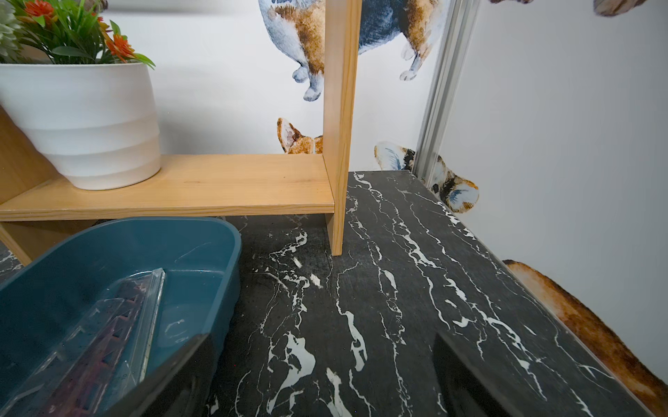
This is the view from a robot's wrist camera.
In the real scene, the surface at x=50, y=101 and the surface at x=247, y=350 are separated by 268 mm, point to point.
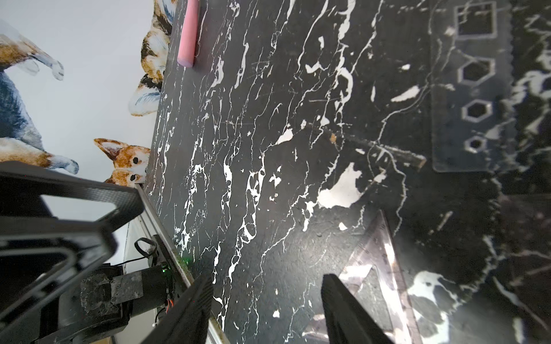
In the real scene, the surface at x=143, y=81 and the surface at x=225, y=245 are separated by 465 mm, point to point.
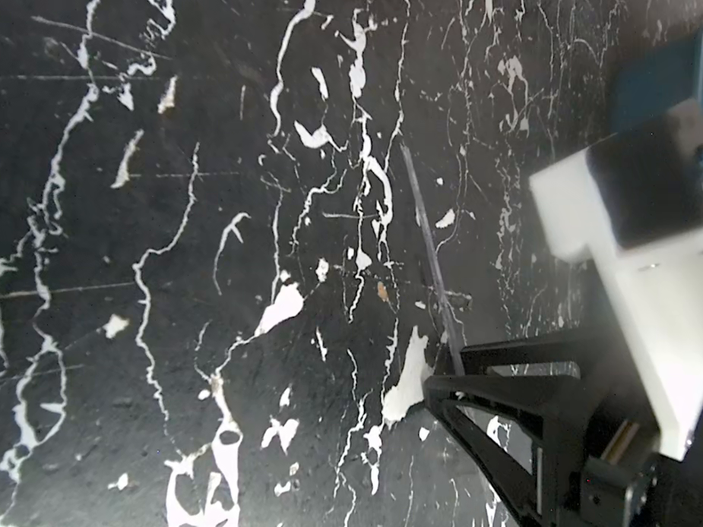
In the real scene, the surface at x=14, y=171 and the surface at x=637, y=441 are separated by 202 mm, point to point.
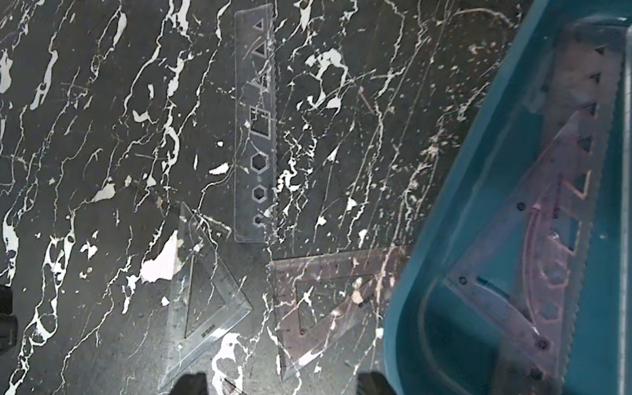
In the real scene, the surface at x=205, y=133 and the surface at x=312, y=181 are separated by 89 mm, point to point.
